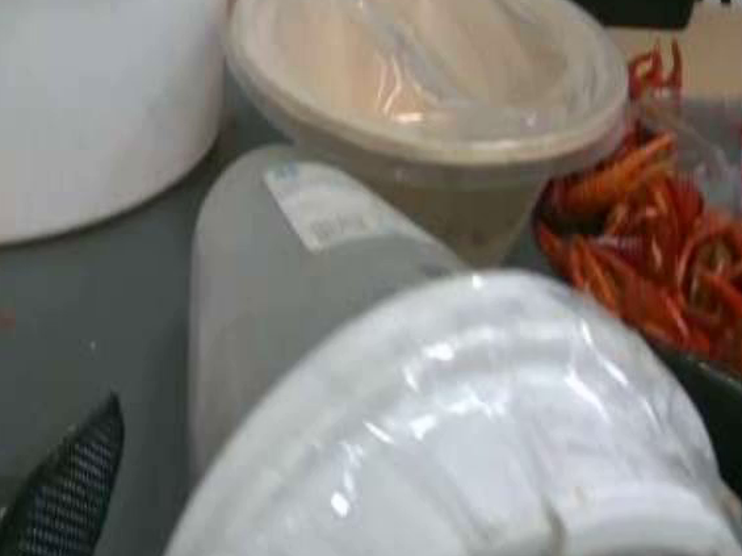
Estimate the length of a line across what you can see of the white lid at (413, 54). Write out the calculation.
Actual size ≈ 13.7 cm
Edge pixels: (231, 24), (627, 90)
Size in pixels = √((627 - 231)² + (90 - 24)²) = 401 px
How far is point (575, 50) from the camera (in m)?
0.247
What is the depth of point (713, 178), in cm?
27.0
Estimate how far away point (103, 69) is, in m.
0.246
